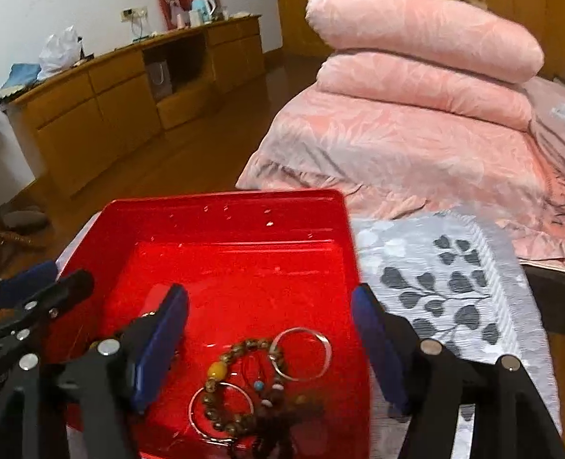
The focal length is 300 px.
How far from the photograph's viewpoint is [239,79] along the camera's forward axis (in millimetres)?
2208

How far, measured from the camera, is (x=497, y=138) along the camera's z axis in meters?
0.558

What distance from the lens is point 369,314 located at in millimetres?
89

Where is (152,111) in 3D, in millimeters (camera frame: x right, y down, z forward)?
(-773, -701, 1560)

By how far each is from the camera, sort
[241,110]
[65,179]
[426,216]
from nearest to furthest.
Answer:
[426,216], [65,179], [241,110]

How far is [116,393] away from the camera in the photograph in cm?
5.5

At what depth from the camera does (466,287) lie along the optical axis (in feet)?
0.788

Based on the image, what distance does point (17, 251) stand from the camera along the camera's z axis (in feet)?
3.501

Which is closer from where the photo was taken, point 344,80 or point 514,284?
point 514,284

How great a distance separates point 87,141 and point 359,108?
1.329 meters

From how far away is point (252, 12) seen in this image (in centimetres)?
266.4

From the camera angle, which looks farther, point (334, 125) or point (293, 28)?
point (293, 28)

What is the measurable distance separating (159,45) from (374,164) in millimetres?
1579

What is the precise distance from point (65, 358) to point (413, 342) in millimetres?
273

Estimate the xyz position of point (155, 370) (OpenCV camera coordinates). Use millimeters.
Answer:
(-35, 40, 71)

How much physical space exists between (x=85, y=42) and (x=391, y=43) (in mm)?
1860

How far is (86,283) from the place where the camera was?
5.67 inches

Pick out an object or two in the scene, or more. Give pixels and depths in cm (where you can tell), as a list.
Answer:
- grey leaf-patterned cloth (439, 286): 24.6 cm
- brown bead bracelet (210, 398)
